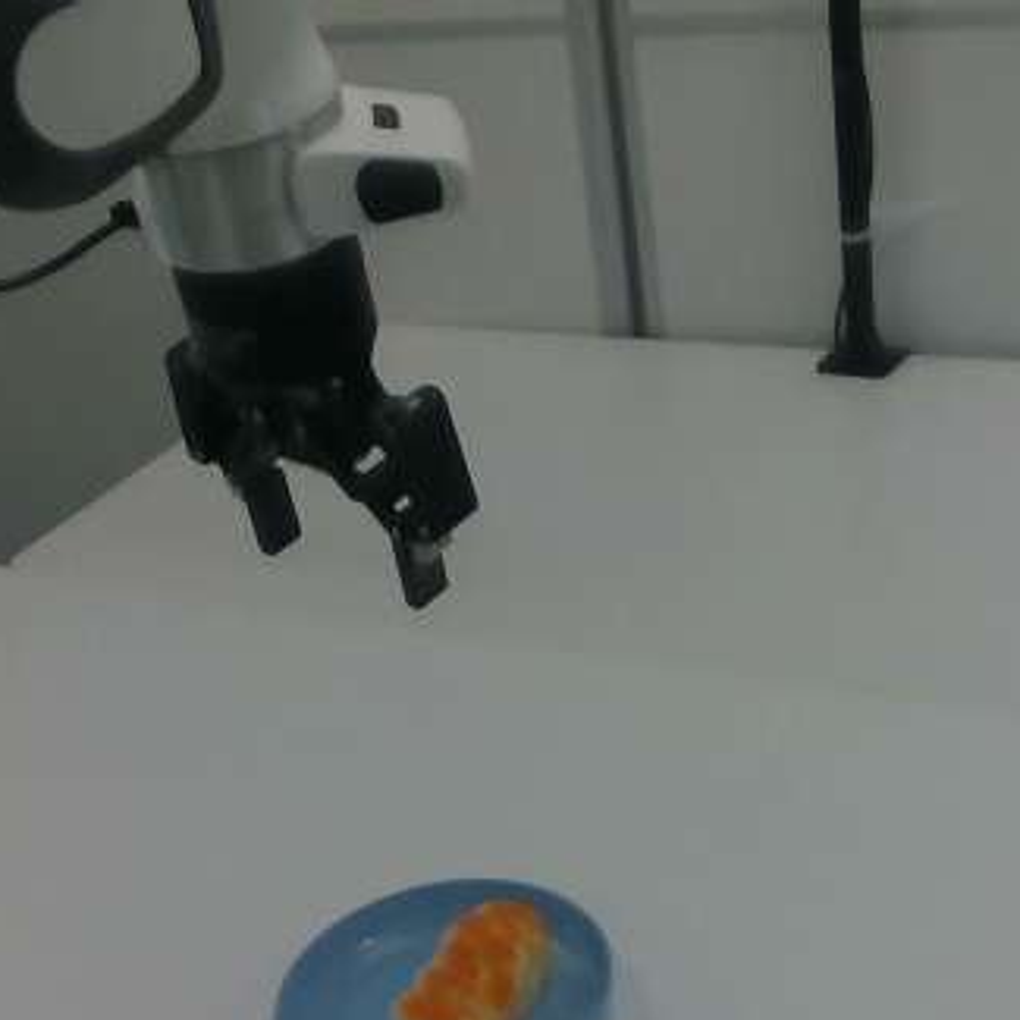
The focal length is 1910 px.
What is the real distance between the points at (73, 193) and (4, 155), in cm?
3.3
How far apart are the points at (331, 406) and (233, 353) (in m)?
0.047
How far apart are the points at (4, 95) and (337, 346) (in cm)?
18.6
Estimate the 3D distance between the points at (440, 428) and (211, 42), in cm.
18.0
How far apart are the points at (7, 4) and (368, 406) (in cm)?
22.4
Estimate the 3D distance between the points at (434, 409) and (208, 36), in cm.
17.4
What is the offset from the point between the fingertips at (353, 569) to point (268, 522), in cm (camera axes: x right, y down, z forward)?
-4.0, -2.3, 1.0
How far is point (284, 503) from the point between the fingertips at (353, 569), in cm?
4.8
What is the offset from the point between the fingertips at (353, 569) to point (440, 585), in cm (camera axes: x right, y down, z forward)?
4.3, 1.0, -3.6
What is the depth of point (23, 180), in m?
0.625
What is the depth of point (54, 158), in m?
0.622
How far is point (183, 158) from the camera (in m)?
0.694
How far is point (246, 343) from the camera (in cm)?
75.1
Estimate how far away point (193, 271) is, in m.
0.757
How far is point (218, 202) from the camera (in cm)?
70.5
